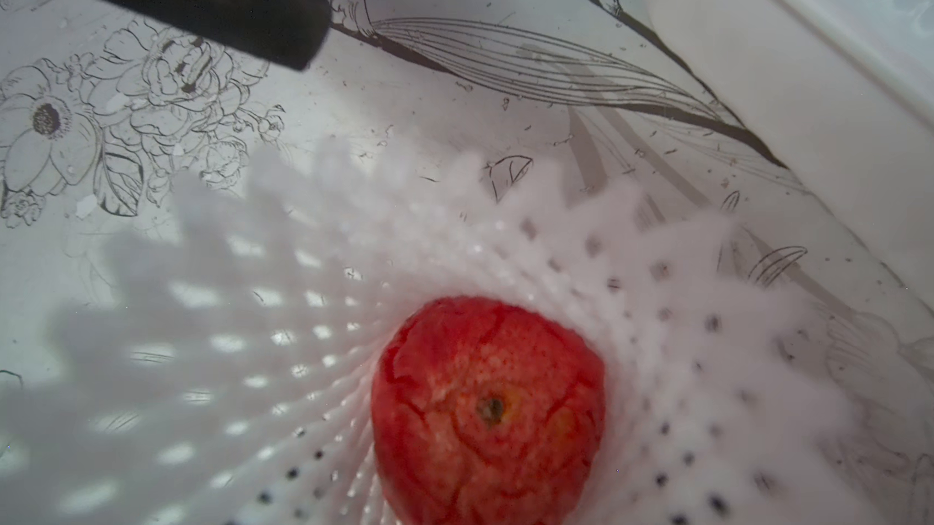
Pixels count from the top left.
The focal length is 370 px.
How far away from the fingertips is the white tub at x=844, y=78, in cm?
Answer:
13.4
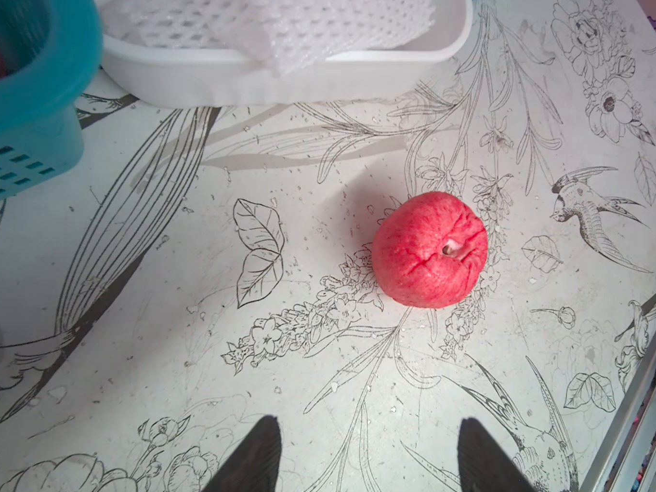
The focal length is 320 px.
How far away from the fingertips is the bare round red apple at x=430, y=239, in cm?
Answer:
11.1
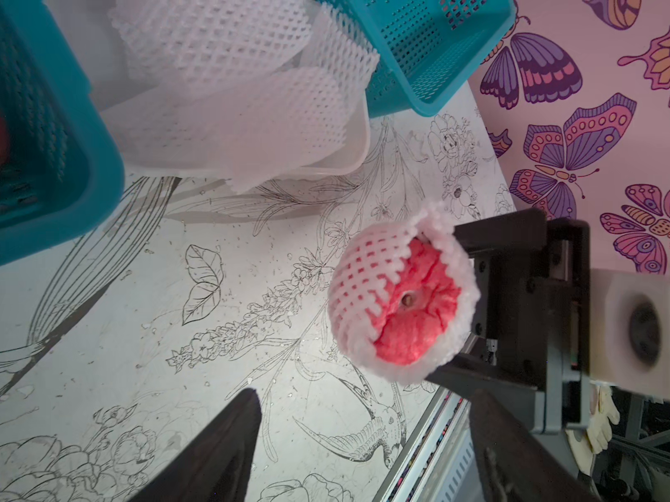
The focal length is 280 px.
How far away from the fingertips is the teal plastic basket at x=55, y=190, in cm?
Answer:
26.3
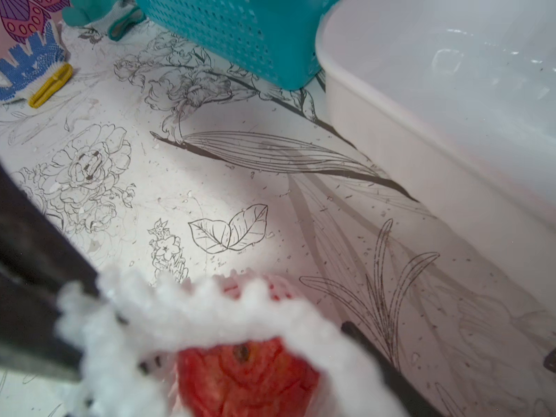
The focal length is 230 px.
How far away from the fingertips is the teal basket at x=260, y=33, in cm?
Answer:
19.0
